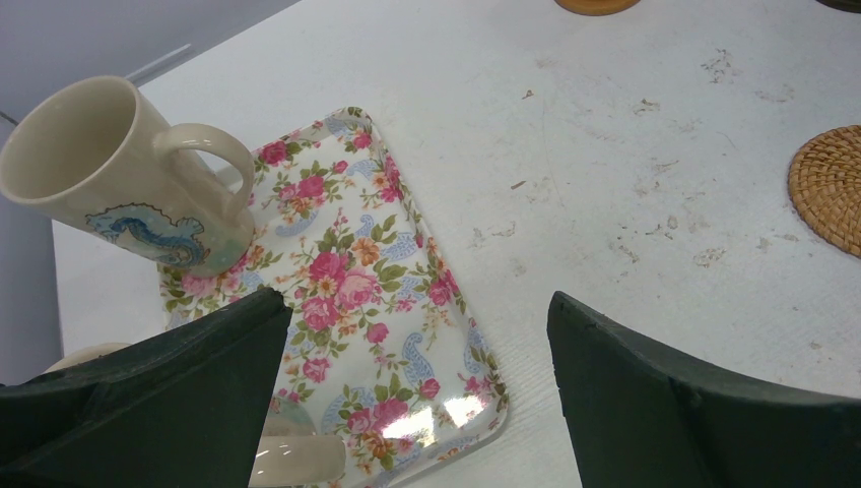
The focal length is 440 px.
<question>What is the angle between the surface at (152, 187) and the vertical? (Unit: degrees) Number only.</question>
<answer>4</answer>
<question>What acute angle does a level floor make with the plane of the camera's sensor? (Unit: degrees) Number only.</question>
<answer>28</answer>
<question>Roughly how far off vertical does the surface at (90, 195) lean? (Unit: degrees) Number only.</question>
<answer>3</answer>
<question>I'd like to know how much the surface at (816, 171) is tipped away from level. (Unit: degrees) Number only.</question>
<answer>0</answer>
